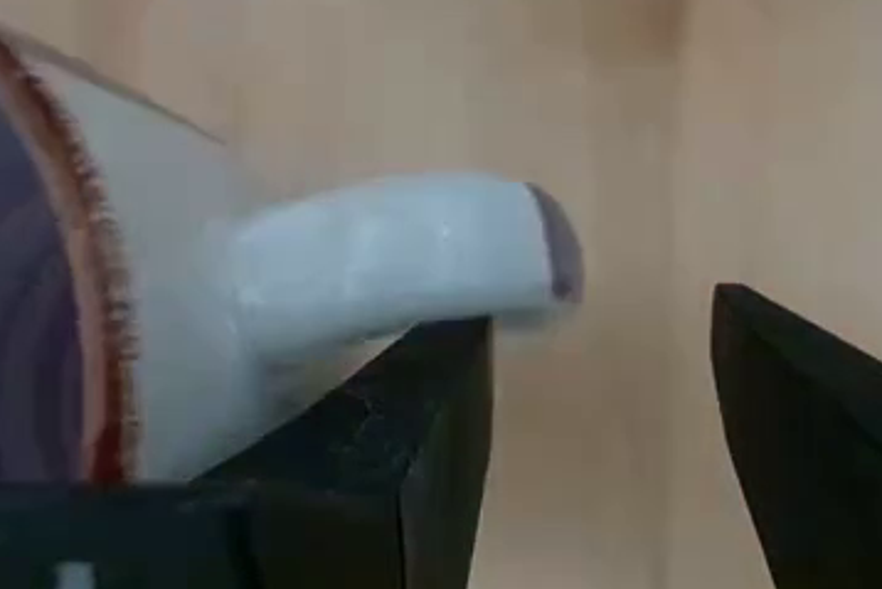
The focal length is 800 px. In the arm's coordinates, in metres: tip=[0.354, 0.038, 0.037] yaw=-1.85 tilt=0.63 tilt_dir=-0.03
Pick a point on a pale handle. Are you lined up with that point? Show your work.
Pale handle: pixel (400, 257)
Going straight down, the gripper lands at: (612, 313)
Error right in the image ≈ -0.017 m
Error up in the image ≈ 0.002 m
Image right, in the arm's axes = (cos(yaw), sin(yaw)) = (cos(-1.85), sin(-1.85)) = (-0.276, -0.961)
Image up, in the arm's axes = (-sin(yaw), cos(yaw)) = (0.961, -0.276)
Move = error right × image right + error up × image up = -0.017 × (-0.276, -0.961) + 0.002 × (0.961, -0.276) = (0.007, 0.016) m
New position = tip + move = (0.354, 0.038) + (0.007, 0.016) = (0.361, 0.054) m
Distance to move = √(0.007² + 0.016²) = 0.017 m
Lined up (within 0.02 m)? 0.017 < 0.02, so yes
